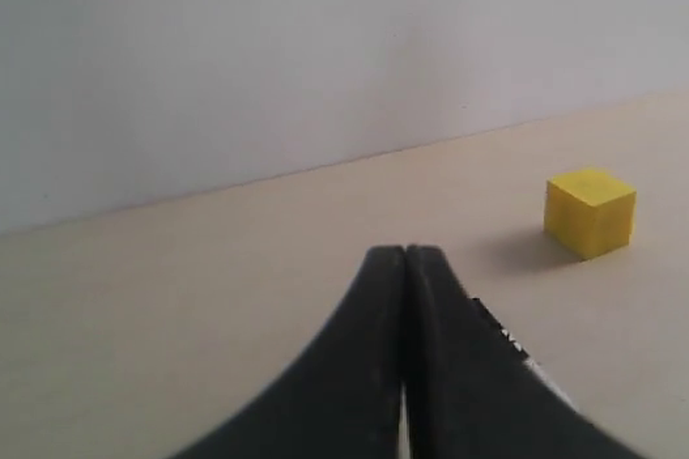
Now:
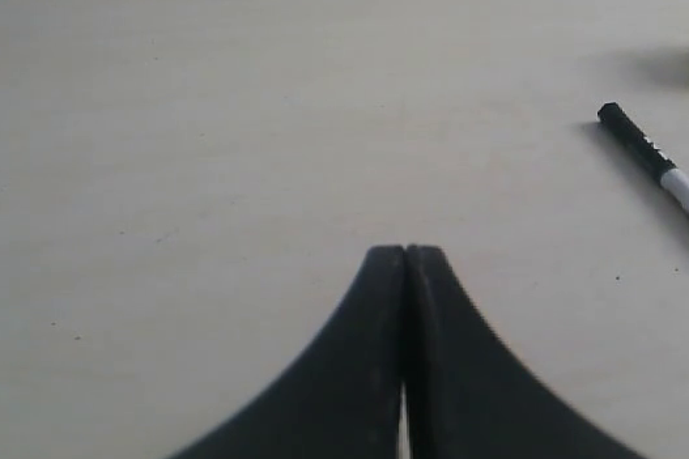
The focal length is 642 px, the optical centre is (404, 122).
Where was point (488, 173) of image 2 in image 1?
hidden
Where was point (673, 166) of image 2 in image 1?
[527, 356]
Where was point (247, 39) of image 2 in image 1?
[144, 272]
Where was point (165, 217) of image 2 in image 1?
out of view
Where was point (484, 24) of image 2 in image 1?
[364, 225]
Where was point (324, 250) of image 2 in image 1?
out of view
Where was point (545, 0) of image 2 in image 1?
[417, 193]
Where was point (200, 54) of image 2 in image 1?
[98, 296]
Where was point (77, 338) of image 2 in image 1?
out of view
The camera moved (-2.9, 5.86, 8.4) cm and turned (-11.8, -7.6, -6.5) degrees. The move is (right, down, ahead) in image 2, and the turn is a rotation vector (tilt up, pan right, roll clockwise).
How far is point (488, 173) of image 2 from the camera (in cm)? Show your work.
Same point in image 1: hidden, so can't triangulate
Estimated depth ≈ 41.2 cm
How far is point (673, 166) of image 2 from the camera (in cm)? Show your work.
Same point in image 1: (527, 356)
Lens distortion: small
Corrected for the turn = (527, 356) rotated by (11.8, 7.6, 6.5) degrees = (589, 236)
Parallax in x = 589 − 673 = -84 px
Pixels from centre = 589 − 404 = 185 px
Depth = (focal length × move right − pixels from centre × move ahead) ÷ parallax = (642 × (-2.9) − 185 × 8.4) ÷ (-84) = (-1861.8 − 1554) ÷ (-84) = -3415.8 ÷ (-84) = 40.7 cm
